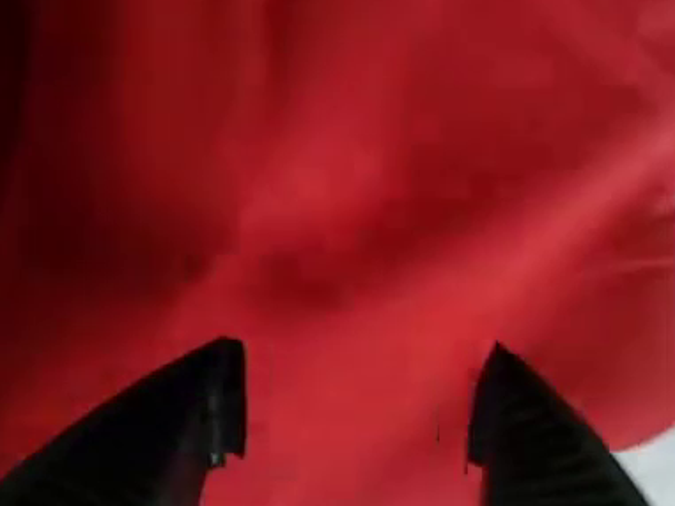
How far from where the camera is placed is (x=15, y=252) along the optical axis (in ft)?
0.564

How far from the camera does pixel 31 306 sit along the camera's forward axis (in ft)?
0.567

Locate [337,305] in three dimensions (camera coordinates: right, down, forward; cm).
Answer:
(0.0, 1.2, 18.0)

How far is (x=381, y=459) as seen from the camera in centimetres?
19.8

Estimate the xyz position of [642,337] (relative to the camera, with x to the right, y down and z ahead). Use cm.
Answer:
(7.4, 2.0, 20.0)

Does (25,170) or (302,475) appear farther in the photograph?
(302,475)

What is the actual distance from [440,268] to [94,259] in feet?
0.250

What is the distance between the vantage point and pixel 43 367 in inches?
6.89

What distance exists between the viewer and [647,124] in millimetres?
186

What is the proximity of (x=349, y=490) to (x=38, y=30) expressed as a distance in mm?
129

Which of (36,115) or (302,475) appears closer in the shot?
(36,115)

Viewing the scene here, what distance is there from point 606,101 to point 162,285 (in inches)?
4.26

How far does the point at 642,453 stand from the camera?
0.208 m

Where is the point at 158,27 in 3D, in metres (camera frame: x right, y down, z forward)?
(-0.037, -0.047, 0.164)

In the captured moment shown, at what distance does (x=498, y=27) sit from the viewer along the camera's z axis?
18.0 cm

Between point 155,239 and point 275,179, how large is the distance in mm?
29

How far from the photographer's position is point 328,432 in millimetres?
193

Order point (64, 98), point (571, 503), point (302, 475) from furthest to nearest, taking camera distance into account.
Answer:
point (302, 475), point (64, 98), point (571, 503)

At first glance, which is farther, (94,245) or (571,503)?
(94,245)

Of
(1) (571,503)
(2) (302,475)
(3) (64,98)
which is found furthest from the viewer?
(2) (302,475)

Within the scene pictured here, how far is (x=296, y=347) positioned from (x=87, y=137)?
65 mm

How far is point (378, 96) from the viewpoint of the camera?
0.179m
